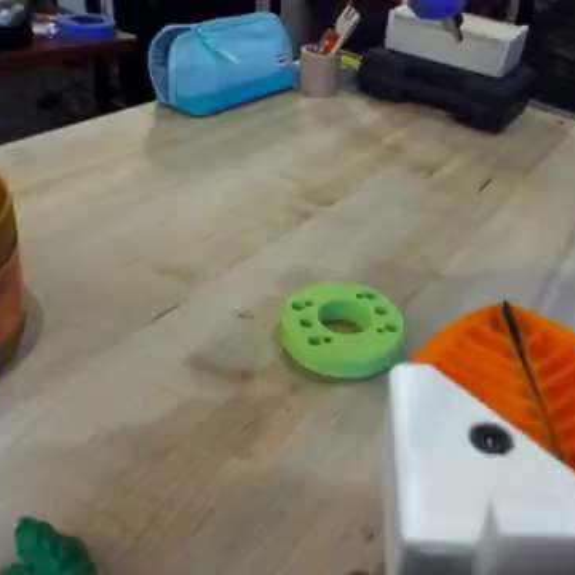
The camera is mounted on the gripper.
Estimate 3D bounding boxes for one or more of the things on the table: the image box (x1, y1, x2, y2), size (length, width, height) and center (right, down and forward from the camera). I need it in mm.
1. green plastic ring: [281, 281, 404, 379], [87, 79, 21], [40, 34, 419] mm

